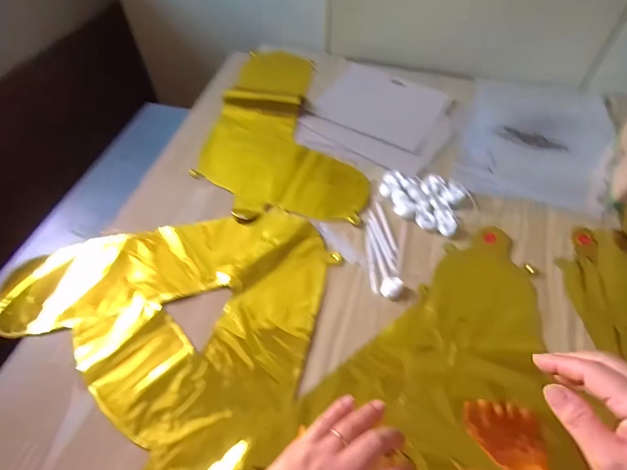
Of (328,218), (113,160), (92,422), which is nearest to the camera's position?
(92,422)

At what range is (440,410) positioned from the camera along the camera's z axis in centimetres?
35.2

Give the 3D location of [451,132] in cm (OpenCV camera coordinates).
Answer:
(21.9, -16.3, 61.1)

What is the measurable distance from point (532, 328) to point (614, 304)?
11.0 cm

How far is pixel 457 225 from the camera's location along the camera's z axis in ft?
1.604

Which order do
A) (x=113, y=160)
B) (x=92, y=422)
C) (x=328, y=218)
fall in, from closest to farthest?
(x=92, y=422) < (x=328, y=218) < (x=113, y=160)

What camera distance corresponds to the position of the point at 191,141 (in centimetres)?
59.0

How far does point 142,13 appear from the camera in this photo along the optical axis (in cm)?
89.9

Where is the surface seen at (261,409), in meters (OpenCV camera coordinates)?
(-0.049, 0.163, 0.360)

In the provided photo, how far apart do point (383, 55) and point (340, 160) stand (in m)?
0.321

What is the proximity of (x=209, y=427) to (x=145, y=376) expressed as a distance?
0.266 ft

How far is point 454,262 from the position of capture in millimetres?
457

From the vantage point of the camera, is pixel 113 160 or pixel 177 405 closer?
pixel 177 405

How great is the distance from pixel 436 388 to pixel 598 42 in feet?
2.104

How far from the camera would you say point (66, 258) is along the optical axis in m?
0.468

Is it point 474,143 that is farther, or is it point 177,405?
point 474,143

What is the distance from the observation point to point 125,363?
0.384m

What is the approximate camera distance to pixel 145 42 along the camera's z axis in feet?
3.058

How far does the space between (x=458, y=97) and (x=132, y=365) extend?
640 mm

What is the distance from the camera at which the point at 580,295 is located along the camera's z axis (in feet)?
1.416

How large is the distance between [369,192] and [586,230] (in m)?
0.277

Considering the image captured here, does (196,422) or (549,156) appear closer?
(196,422)

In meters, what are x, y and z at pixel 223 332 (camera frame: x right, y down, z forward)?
(-0.093, 0.101, 0.400)
